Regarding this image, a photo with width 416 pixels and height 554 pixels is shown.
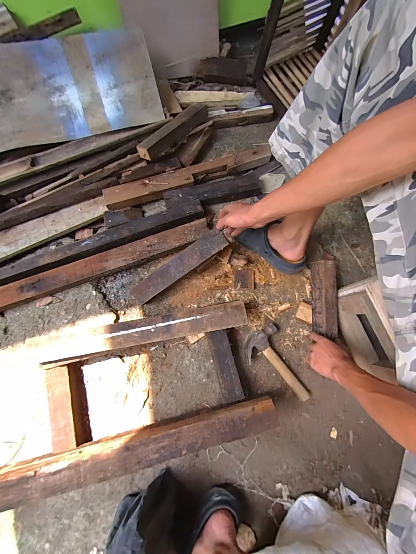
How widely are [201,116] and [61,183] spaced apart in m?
0.505

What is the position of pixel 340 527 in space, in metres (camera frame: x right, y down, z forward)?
(0.287, 0.543, 0.499)

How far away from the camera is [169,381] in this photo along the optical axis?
0.658 m

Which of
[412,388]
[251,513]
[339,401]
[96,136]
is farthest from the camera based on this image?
[96,136]

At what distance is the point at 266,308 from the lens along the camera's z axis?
2.264 feet

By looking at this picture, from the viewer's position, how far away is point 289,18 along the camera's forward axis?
2.421 ft

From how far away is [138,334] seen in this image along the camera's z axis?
0.575m

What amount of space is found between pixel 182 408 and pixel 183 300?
299mm

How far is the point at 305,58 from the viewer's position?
880 mm

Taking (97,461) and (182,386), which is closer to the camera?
(97,461)

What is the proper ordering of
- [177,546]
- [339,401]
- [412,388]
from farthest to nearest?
[339,401], [177,546], [412,388]

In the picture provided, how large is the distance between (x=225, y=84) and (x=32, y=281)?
0.951 meters

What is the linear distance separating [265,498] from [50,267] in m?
0.853

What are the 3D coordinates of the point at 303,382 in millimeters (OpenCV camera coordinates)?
(272, 304, 661)

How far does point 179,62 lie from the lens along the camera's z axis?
81.8 cm

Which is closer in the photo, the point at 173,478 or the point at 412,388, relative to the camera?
the point at 412,388

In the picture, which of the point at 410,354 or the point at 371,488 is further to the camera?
the point at 371,488

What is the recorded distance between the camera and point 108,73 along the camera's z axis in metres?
0.711

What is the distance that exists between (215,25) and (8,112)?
75.5cm

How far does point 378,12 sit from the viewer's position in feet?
0.895

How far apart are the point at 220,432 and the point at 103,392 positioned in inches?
13.53

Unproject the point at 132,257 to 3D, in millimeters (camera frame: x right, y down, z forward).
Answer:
(-226, -58, 687)

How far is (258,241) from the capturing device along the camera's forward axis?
664 mm
